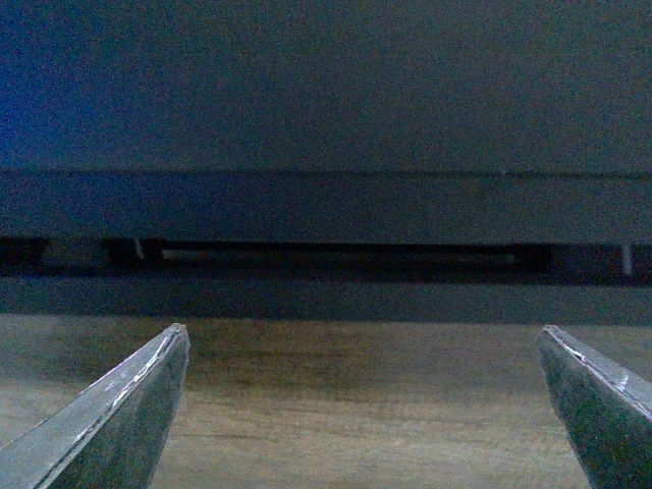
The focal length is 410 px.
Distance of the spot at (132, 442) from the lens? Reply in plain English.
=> The camera is separated from the spot at (132, 442) by 77 millimetres.
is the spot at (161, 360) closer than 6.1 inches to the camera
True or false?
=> True.
